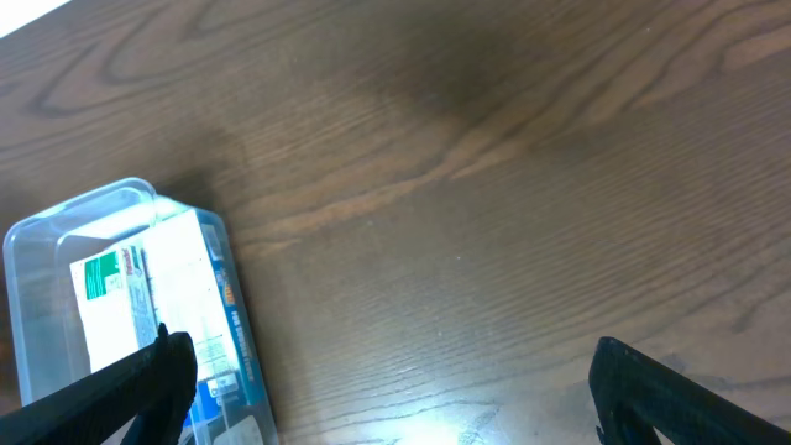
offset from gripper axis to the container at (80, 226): Left by 252 millimetres and down by 66 millimetres.
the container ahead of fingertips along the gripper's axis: 216 millimetres.
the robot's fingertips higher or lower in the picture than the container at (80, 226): Lower.
